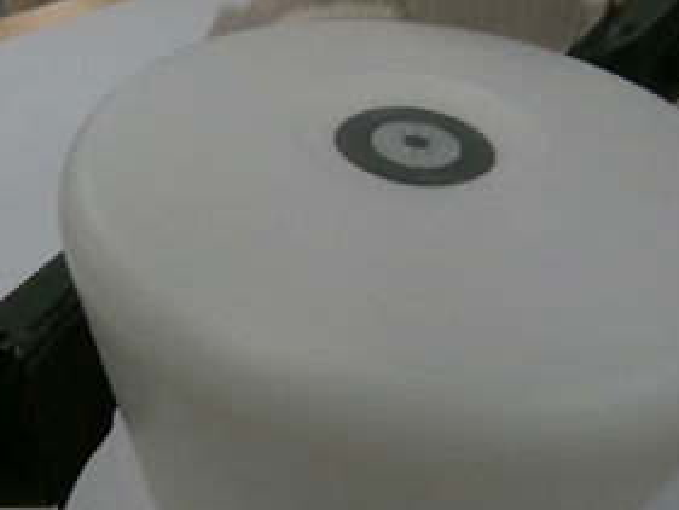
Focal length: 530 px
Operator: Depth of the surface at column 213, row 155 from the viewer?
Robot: 6.1 centimeters.
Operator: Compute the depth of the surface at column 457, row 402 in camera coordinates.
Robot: 4.2 centimeters.
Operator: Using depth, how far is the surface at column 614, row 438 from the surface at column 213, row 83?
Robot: 6.3 centimeters.
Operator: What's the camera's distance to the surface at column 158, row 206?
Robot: 5.5 centimeters.
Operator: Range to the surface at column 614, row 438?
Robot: 4.4 centimeters.
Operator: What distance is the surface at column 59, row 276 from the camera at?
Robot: 7.6 centimeters.
